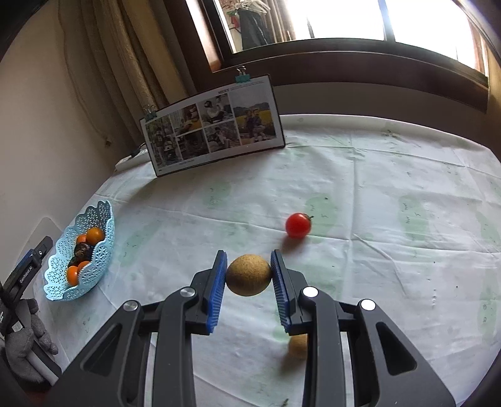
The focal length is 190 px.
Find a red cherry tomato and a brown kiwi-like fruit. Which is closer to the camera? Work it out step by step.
Red cherry tomato: pixel (298, 225), depth ≈ 18.8 cm
Brown kiwi-like fruit: pixel (249, 273), depth ≈ 10.7 cm
Comparison: 10.7 < 18.8
Closer to the camera: brown kiwi-like fruit
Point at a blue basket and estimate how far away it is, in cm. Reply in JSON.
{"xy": [103, 219], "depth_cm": 30.0}
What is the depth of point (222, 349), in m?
0.13
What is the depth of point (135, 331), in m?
0.05
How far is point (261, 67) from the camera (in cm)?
57.2
